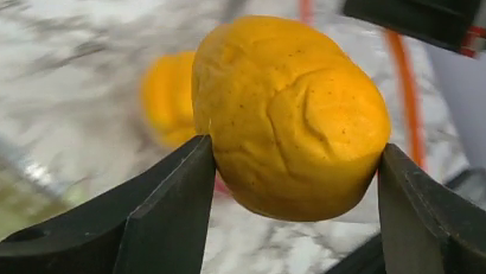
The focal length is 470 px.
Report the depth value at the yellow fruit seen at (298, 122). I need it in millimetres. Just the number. 130
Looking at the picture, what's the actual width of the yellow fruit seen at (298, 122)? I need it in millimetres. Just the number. 52
